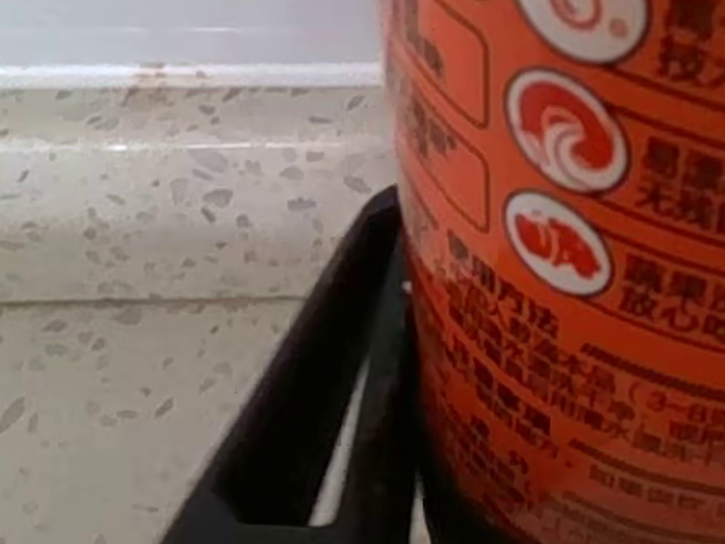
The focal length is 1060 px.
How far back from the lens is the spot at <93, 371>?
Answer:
21.1 cm
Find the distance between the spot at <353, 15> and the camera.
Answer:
18.0 cm
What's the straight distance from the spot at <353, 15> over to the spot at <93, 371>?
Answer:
8.4 cm
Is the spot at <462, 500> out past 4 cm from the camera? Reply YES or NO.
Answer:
YES
